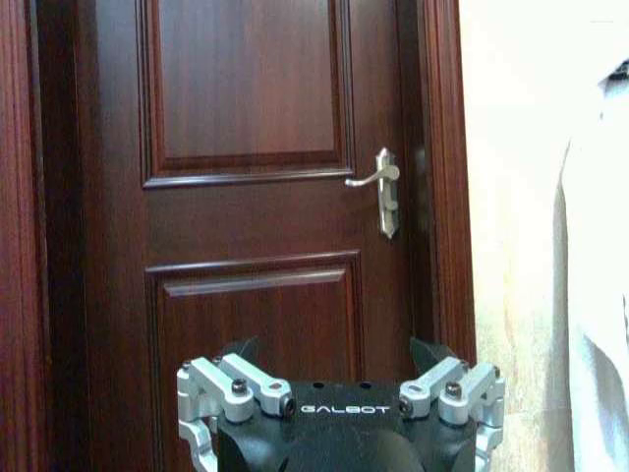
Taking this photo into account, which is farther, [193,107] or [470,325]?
[193,107]

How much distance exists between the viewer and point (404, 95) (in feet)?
2.303

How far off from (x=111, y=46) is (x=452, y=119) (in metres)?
0.683

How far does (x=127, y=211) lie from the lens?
638 mm

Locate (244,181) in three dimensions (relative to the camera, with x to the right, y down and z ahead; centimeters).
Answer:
(-16.5, -8.5, 67.2)

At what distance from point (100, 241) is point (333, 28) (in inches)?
23.11

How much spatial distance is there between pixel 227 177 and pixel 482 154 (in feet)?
1.690

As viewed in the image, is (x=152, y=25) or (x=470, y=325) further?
(x=152, y=25)

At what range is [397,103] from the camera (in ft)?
2.359

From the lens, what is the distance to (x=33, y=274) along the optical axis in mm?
514

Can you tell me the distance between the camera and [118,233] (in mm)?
634

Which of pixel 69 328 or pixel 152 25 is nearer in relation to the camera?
pixel 69 328

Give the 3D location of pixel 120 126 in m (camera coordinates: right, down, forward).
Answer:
(-0.408, -0.164, 0.639)

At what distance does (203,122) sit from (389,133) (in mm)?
400

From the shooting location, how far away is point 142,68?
0.647 metres

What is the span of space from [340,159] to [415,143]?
0.159 m

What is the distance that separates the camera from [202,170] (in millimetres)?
662

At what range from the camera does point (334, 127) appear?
703mm

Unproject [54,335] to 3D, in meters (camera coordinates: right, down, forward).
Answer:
(-0.456, 0.128, 0.535)

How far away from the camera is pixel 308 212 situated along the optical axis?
690 millimetres

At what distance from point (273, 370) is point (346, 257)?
0.238 metres
